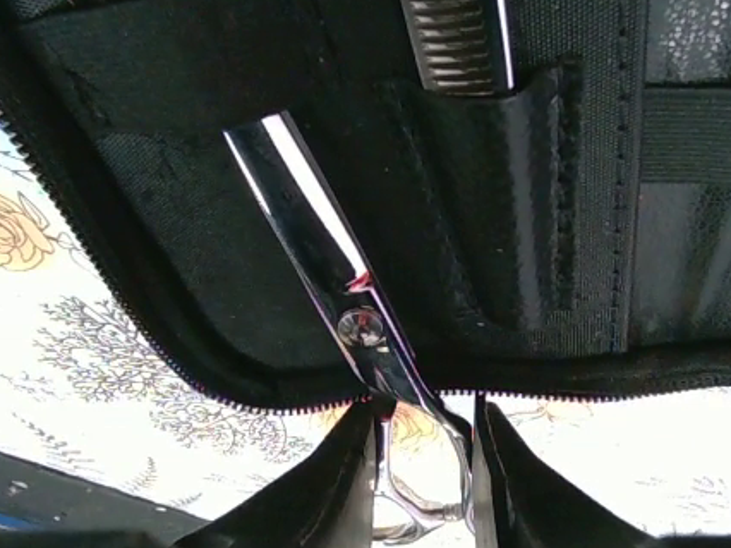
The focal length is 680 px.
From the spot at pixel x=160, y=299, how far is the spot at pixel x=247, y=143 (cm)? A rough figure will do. approximately 4 centimetres
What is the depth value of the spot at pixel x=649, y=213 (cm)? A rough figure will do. approximately 11 centimetres
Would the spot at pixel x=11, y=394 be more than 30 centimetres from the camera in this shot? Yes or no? no
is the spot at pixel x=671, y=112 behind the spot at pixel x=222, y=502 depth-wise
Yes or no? no
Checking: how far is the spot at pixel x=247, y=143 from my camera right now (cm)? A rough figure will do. approximately 11 centimetres
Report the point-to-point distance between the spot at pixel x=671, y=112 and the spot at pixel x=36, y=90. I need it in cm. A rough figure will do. approximately 9 centimetres
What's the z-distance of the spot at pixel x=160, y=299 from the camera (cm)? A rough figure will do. approximately 14 centimetres
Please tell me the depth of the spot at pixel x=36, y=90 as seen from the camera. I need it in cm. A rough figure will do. approximately 11 centimetres
